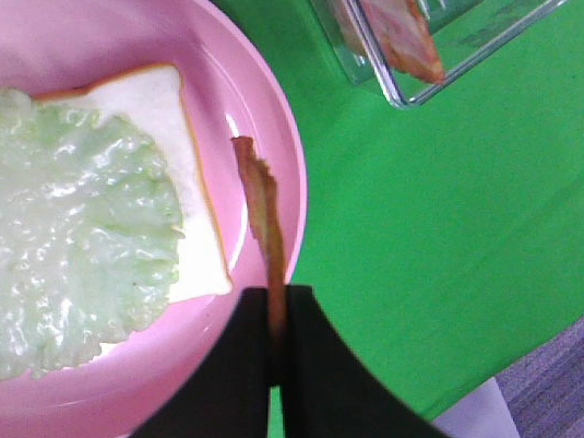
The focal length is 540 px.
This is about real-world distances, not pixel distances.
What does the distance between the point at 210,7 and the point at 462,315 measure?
0.796ft

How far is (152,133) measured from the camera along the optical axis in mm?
215

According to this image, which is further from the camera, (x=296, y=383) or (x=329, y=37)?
(x=329, y=37)

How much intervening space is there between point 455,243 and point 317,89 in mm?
131

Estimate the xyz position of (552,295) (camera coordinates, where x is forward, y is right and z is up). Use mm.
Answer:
(374, 174, -50)

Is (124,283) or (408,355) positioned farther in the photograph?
(408,355)

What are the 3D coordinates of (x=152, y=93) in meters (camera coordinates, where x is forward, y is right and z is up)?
(0.214, -0.057, 0.051)

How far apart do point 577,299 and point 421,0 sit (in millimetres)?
237

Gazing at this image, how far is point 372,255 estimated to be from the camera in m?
0.31

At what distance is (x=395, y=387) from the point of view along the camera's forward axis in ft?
1.11

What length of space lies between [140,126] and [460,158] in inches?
7.35

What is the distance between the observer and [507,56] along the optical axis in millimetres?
306

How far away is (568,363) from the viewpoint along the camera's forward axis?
1.58m

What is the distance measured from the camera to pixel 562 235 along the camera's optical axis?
36.2cm

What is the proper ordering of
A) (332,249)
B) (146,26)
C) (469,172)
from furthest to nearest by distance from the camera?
1. (469,172)
2. (332,249)
3. (146,26)

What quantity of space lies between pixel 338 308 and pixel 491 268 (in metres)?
0.11

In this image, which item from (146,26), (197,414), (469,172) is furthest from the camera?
(469,172)

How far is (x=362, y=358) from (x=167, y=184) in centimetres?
16.8

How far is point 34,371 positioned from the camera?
227mm

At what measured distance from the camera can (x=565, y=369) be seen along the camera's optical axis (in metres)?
1.59

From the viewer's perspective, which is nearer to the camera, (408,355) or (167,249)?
(167,249)

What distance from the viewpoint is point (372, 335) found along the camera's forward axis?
0.32 m

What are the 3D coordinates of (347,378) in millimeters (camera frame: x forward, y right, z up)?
(82, 8, -24)
